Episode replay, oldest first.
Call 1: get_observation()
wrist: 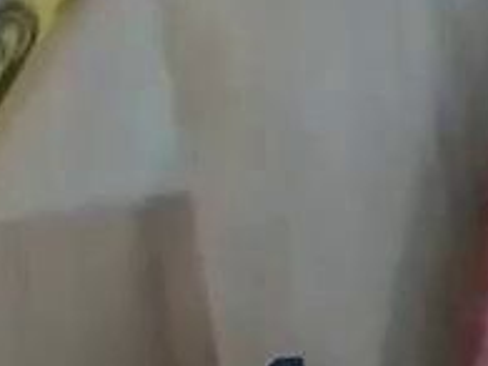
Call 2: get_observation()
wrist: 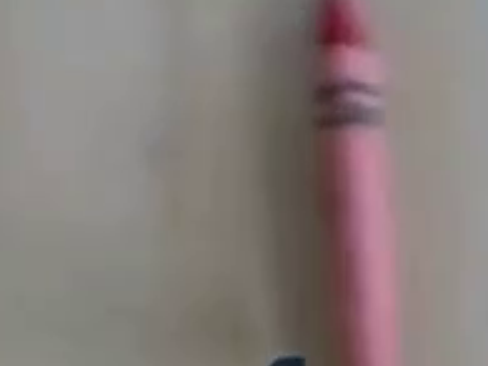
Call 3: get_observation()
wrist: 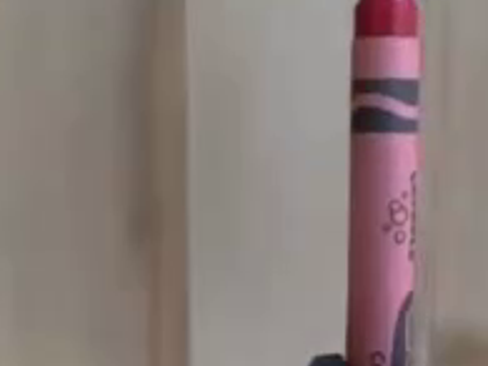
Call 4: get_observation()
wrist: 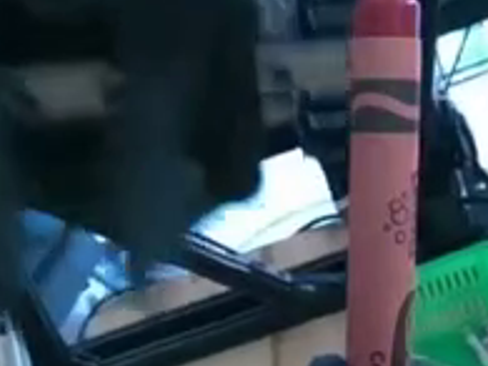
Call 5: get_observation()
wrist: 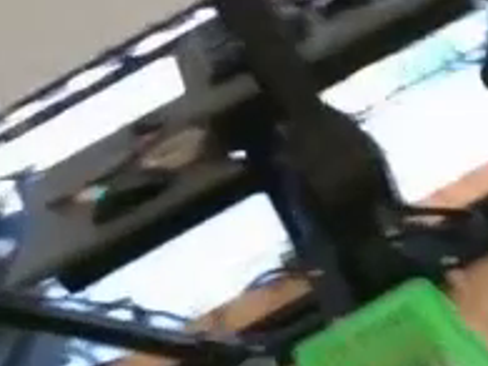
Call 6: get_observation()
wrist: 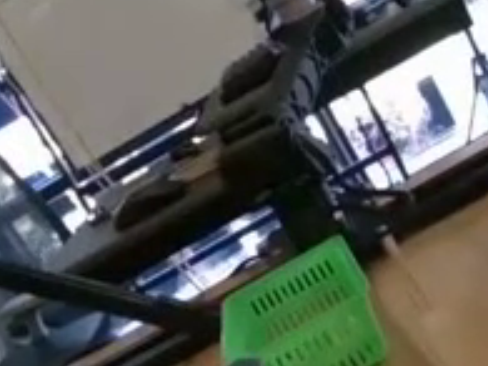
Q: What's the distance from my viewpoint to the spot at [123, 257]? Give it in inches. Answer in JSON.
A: {"value_in": 47.1}
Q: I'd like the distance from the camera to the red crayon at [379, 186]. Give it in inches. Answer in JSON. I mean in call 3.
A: {"value_in": 3.8}
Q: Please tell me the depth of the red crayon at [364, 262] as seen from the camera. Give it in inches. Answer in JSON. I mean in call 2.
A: {"value_in": 4.9}
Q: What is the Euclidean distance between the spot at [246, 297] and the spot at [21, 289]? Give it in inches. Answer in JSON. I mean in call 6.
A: {"value_in": 9.0}
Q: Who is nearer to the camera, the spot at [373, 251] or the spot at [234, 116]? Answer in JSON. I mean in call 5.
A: {"value": "spot at [373, 251]"}
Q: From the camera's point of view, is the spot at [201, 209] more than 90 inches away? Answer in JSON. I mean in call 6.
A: {"value": false}
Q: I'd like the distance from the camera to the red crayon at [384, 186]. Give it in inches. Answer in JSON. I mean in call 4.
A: {"value_in": 3.8}
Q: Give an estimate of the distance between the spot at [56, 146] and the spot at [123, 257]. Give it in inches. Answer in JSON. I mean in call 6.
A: {"value_in": 92.0}
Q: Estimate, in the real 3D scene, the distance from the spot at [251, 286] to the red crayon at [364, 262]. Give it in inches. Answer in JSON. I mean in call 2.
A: {"value_in": 0.7}
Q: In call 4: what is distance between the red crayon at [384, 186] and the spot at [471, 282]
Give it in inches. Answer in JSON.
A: {"value_in": 20.8}
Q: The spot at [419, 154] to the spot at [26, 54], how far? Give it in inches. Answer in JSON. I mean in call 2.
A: {"value_in": 2.4}
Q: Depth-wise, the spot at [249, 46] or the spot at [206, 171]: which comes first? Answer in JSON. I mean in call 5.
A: {"value": "spot at [249, 46]"}
